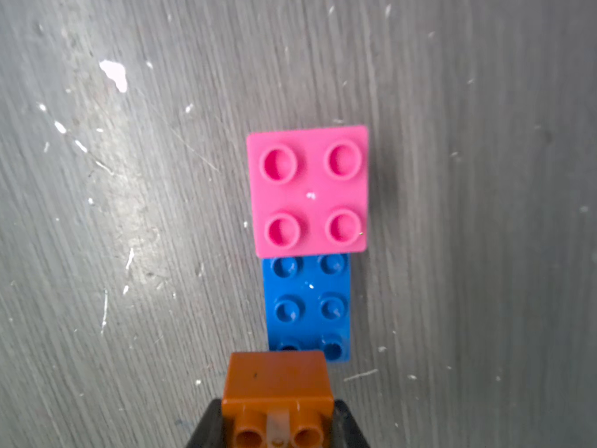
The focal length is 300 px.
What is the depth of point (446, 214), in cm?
12.0
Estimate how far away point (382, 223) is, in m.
0.120
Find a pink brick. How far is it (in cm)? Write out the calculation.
Pixel: (308, 168)
Opposite edges: (251, 196), (367, 188)
Span in pixels = √((367 - 251)² + (196 - 188)²) = 116 px
Actual span ≈ 3.1 cm
Distance from the camera = focal length · actual span / span in pixels = 300 · 3.1 / 116 = 8.0 cm
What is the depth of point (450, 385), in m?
0.139
